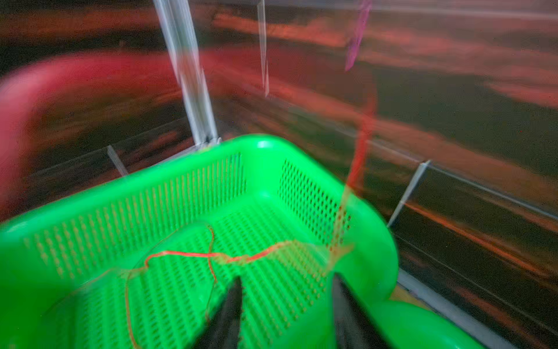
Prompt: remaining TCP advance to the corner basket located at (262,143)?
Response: About 9.2 inches

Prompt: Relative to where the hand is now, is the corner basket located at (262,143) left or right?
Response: Left

